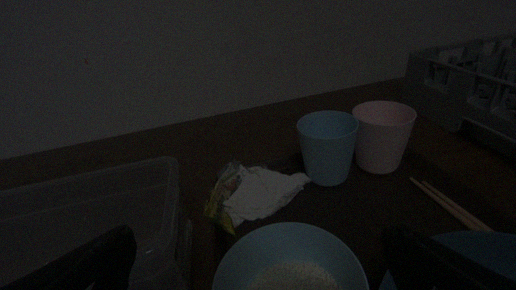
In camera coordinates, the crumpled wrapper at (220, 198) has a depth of 31.0 centimetres.
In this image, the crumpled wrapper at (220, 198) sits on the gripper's left.
